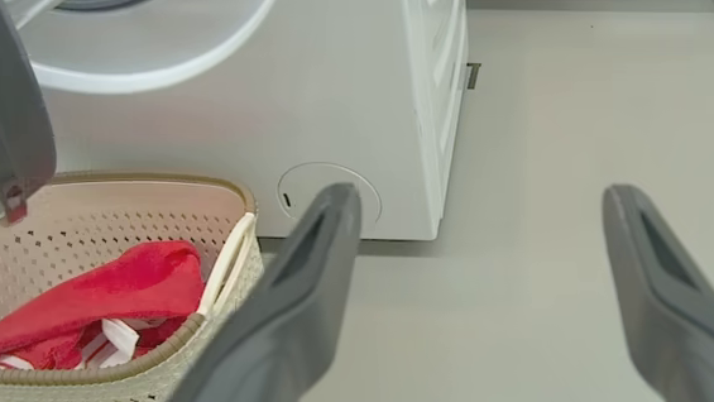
Question: What's the 3D distance the point at (x=700, y=374) to the point at (x=411, y=330)?
Answer: 0.531 m.

Question: What's the 3D distance the point at (x=70, y=326) to the point at (x=637, y=257)?
Answer: 0.541 m.

Question: What's the 3D distance the point at (x=607, y=171) to the point at (x=685, y=68)?
Answer: 0.275 m.

Question: What depth would a depth sensor at the camera report for the point at (x=211, y=57)?
Answer: 0.541 m.

Question: What's the distance from my viewpoint to the point at (x=411, y=330)?
Answer: 0.589 m.

Question: Checking: how far is the point at (x=637, y=257) from my camera right now?
Answer: 0.083 m.

